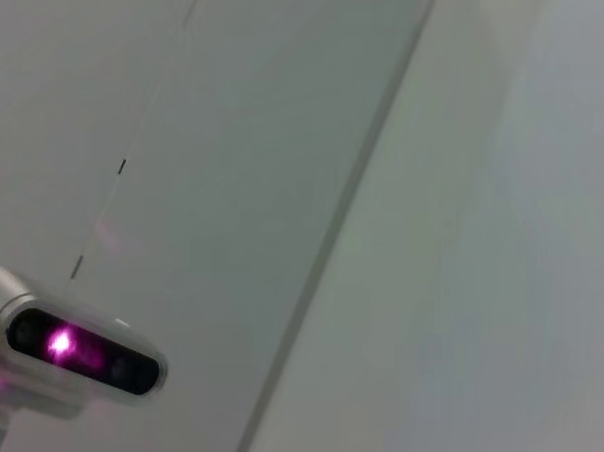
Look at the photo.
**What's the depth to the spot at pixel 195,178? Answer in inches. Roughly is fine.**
44 in from the camera.

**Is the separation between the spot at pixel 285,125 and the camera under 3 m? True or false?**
true

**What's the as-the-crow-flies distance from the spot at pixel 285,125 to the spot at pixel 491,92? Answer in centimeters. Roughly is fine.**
31 cm

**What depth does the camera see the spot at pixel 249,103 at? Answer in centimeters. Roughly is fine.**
Estimated at 113 cm.

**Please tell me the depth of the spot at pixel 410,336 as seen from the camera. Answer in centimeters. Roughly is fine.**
Estimated at 91 cm.

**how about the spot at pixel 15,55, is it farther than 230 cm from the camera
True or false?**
false

